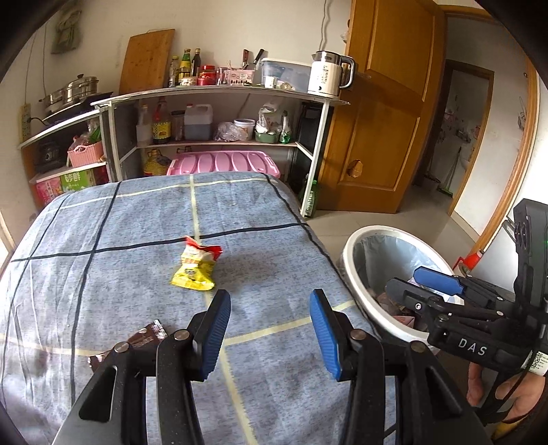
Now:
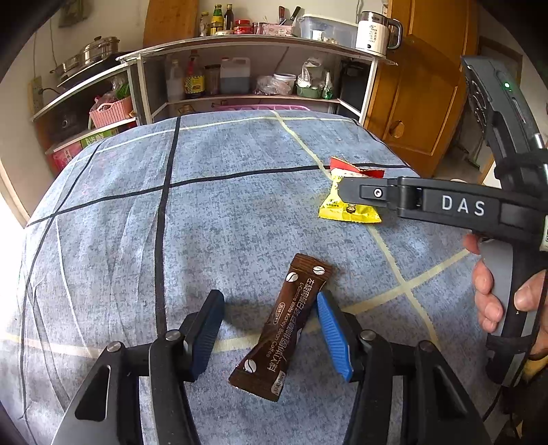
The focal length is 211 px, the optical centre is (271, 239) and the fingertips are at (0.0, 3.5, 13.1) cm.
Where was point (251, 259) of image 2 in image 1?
[121, 309]
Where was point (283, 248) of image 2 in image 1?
[139, 304]
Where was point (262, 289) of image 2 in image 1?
[120, 327]
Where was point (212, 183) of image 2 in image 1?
[117, 252]
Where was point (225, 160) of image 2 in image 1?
[132, 231]
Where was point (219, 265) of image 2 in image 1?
[104, 310]
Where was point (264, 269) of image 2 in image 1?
[125, 316]
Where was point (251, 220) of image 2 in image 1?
[128, 284]
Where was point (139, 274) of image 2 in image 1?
[69, 308]
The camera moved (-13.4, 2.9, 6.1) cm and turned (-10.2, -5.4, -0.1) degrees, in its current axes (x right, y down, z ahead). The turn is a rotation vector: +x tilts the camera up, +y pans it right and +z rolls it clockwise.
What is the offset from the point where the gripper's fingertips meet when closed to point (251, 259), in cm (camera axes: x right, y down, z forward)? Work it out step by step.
In image 1: (121, 309)
Lens distortion: too large to triangulate
Depth: about 14.1 cm
Right of the camera = (x - centre x) * depth / focal length = (251 - 271) * 14.1 / 211 = -1.3 cm
Down from the camera = (y - centre y) * depth / focal length = (259 - 239) * 14.1 / 211 = 1.3 cm
From the fingertips = (right, down, depth) - fingertips = (-1.3, 1.3, 14.1) - (0.0, 3.5, 13.1) = (-1.3, -2.2, 1.0) cm
Between the fingers? no
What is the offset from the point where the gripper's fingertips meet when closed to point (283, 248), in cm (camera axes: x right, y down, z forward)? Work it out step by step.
In image 1: (139, 304)
Lens distortion: too large to triangulate
Depth: about 14.9 cm
Right of the camera = (x - centre x) * depth / focal length = (283 - 271) * 14.9 / 211 = 0.8 cm
Down from the camera = (y - centre y) * depth / focal length = (248 - 239) * 14.9 / 211 = 0.6 cm
From the fingertips = (right, down, depth) - fingertips = (0.8, 0.6, 14.9) - (0.0, 3.5, 13.1) = (0.8, -2.9, 1.8) cm
Between the fingers? no
